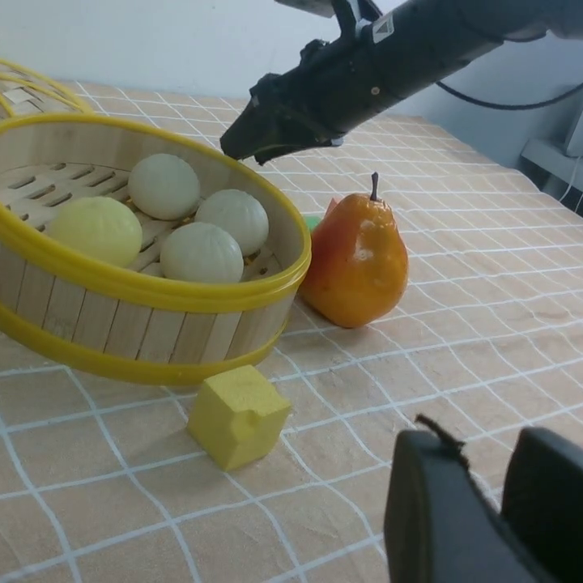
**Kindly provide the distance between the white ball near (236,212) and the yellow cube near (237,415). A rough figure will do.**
About 17 centimeters.

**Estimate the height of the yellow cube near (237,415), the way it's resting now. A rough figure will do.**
About 3 centimeters.

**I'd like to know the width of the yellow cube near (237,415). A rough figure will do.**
About 5 centimeters.

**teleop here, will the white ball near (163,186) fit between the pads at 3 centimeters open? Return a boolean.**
False

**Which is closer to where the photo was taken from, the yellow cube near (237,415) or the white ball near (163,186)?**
The yellow cube.

